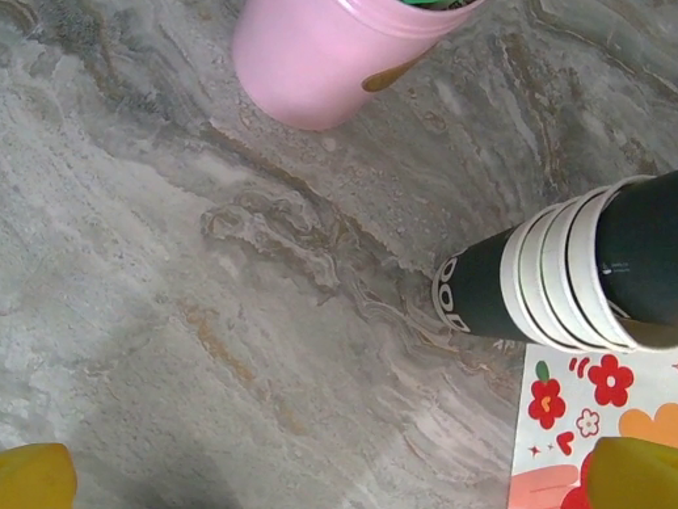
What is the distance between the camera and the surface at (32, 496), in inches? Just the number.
3.1
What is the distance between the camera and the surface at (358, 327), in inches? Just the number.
14.6
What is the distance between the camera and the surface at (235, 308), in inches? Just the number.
13.3
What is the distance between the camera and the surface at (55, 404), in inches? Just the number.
11.5
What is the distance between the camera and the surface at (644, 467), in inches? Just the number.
3.1
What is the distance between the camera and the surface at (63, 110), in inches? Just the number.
12.3
